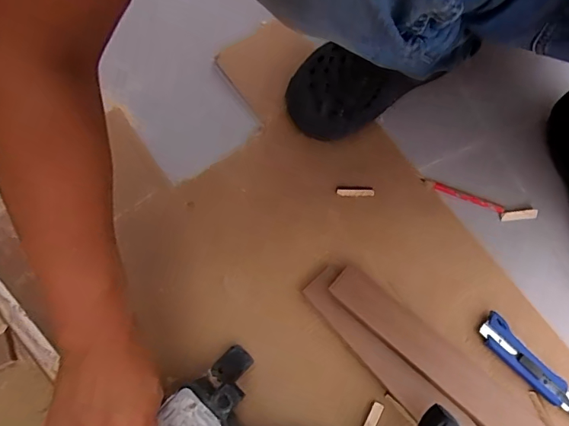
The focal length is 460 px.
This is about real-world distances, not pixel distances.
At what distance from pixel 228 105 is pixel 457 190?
1.117 ft

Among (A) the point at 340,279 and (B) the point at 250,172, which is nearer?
(A) the point at 340,279

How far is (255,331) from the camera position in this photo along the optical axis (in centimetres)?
57.3

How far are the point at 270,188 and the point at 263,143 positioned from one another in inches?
2.85

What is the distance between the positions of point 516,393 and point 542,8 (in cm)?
42.8

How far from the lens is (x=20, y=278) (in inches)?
24.70

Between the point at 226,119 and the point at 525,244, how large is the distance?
0.44m

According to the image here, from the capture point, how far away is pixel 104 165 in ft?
1.31

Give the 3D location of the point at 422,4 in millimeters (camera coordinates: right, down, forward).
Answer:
(71, -107, 227)

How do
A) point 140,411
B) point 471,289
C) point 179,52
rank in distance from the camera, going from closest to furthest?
point 140,411
point 471,289
point 179,52

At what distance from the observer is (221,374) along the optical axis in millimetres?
561

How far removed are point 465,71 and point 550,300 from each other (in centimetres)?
33.9

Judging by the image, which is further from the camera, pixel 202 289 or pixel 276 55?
pixel 276 55

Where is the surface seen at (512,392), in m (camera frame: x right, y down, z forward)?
(0.273, 0.217, 0.520)

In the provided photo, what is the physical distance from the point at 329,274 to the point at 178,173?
245 millimetres

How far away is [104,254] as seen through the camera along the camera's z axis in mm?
411

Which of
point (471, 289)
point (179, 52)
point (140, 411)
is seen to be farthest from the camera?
point (179, 52)

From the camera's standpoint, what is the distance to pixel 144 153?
0.64 metres

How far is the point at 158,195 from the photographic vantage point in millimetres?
638

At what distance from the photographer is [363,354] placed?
553 mm

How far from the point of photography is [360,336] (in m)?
0.56

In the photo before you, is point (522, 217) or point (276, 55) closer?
point (522, 217)

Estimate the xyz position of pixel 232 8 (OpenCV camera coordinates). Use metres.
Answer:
(-0.067, -0.273, 0.628)
